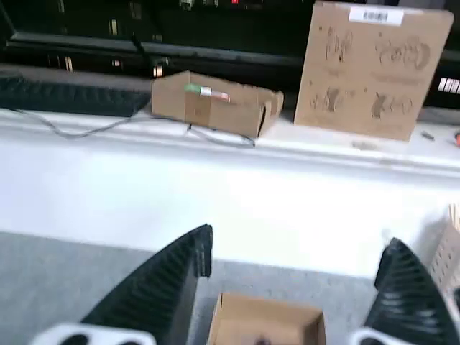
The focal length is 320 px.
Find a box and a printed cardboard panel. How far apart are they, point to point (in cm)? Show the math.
Box: at (266, 318), depth ≈ 50.3 cm
Printed cardboard panel: at (374, 68), depth ≈ 48.4 cm
Offset in the image plane ≈ 41.1 cm
Depth offset = 50.3 − 48.4 = 1.9 cm
Total distance = √(offset in the image plane² + depth offset²) = √(41.1² + 1.9²) = 41.1 cm
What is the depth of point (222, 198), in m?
0.577
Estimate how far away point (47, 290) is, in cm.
53.0
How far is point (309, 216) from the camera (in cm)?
57.9
